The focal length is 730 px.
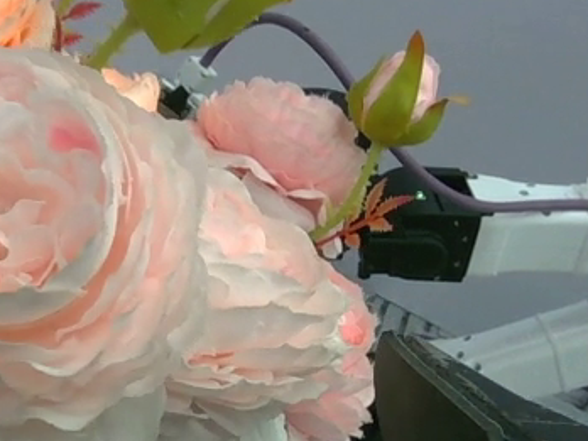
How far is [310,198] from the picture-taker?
0.825ft

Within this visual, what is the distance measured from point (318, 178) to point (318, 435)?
0.085 meters

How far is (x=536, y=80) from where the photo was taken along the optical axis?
0.808 meters

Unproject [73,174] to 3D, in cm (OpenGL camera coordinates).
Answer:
(-2.6, 0.5, -8.5)

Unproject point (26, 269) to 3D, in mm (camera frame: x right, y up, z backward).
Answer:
(-31, -6, -80)

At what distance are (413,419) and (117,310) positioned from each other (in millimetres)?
63

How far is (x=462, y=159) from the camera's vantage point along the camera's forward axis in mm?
867

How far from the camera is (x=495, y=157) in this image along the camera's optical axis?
856 millimetres

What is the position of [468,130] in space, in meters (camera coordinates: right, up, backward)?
(0.188, 0.098, -0.851)

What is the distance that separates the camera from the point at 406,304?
38.50 inches

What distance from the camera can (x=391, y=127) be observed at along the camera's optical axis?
0.246m

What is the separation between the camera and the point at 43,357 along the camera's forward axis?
0.262ft

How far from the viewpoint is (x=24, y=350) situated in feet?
0.259

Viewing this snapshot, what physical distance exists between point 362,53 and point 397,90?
62.5 cm

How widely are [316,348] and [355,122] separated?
124 millimetres

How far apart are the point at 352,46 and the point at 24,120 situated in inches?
31.08

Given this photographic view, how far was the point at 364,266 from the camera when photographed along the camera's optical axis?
0.518 metres
